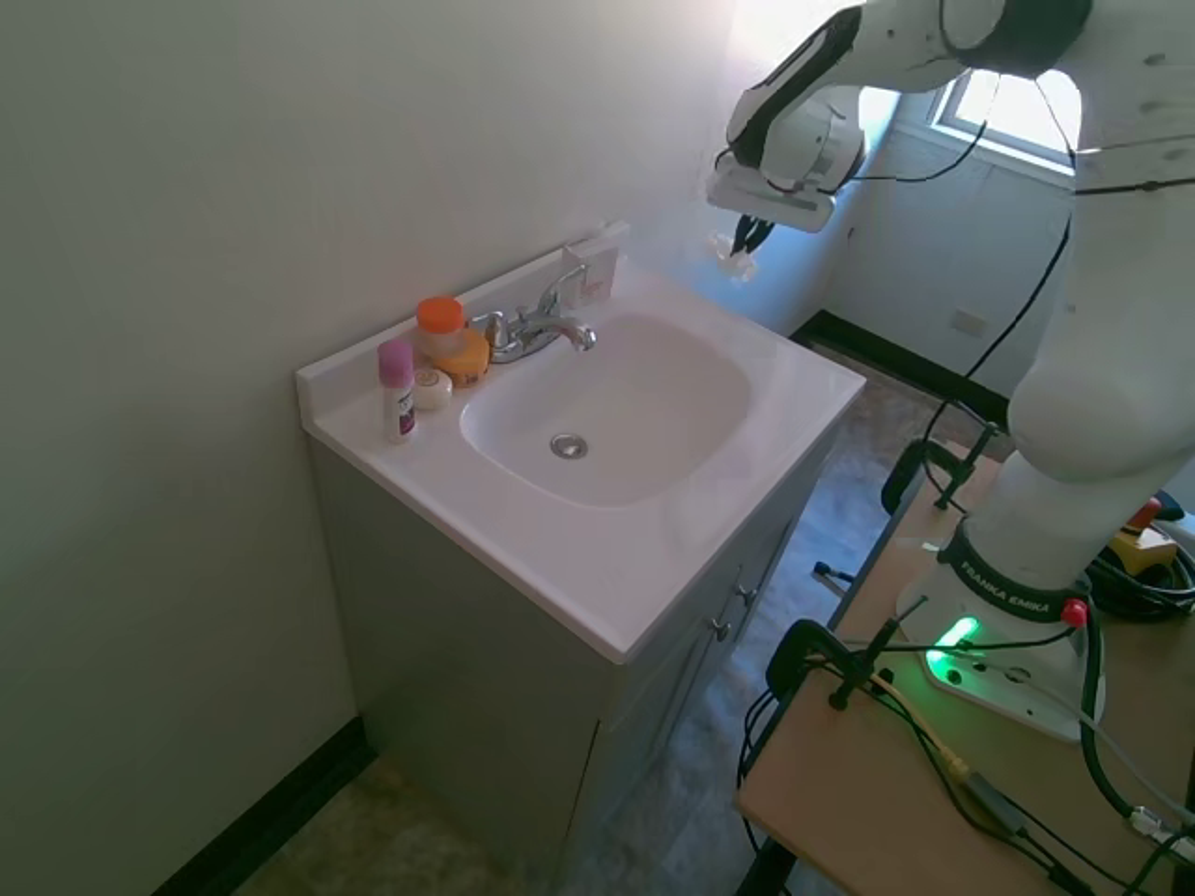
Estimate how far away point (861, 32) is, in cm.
75.2
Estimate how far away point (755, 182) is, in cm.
109.5
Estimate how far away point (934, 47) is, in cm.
70.9
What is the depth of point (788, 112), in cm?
86.4
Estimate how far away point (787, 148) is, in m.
0.923
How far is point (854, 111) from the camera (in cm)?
93.9
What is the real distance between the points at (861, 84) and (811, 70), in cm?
5.6
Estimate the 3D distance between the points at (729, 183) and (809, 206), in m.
0.132
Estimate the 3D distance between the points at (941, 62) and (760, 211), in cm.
42.3
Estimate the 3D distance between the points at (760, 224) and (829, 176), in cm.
21.8
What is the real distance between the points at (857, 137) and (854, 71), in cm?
16.5
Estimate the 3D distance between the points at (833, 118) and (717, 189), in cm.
21.7
